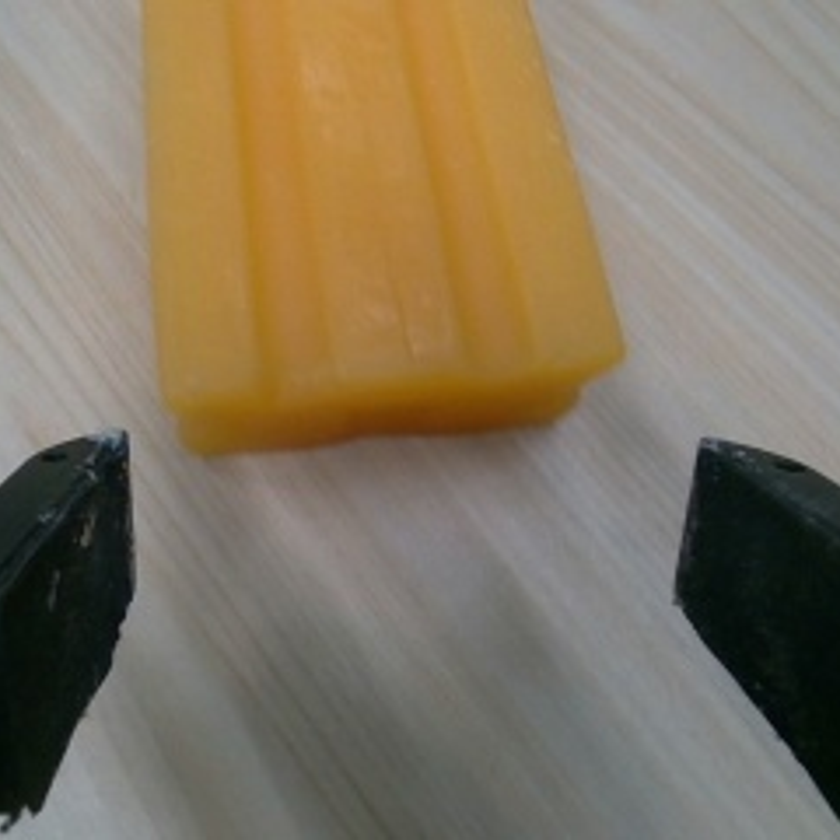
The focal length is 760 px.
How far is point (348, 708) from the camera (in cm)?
12.8
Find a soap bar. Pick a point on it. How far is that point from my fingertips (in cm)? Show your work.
Where the fingertips would meet: pixel (391, 463), depth ≈ 11.2 cm
Soap bar: pixel (379, 295), depth ≈ 12.2 cm
Ahead = object depth - fingertip depth = 12.2 - 11.2 = 1.0 cm
Right of the fingertips ≈ -0.1 cm
Down from the fingertips ≈ -2.6 cm
Straight-line distance = sqrt(ahead^2 + right^2 + down^2) = sqrt(1.0^2 + (-0.1)^2 + (-2.6)^2) = 2.8 cm
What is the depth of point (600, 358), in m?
0.122
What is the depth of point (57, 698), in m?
0.074
